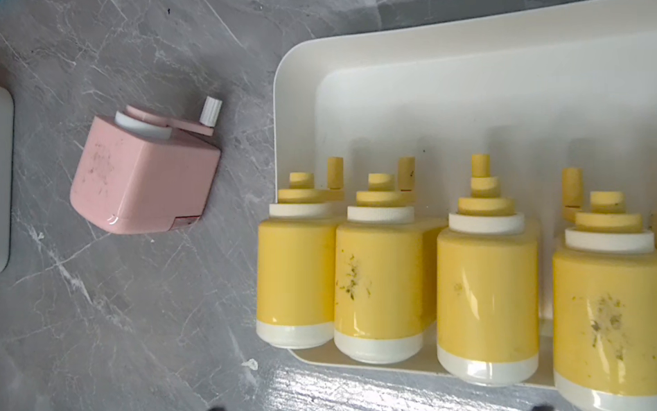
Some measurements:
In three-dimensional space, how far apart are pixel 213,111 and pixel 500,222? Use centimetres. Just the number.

23.2

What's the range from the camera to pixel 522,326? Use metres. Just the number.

0.201

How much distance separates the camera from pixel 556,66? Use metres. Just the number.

0.257

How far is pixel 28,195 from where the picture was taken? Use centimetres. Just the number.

47.9

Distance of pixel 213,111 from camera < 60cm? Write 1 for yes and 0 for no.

1

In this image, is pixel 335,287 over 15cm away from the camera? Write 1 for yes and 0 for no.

1

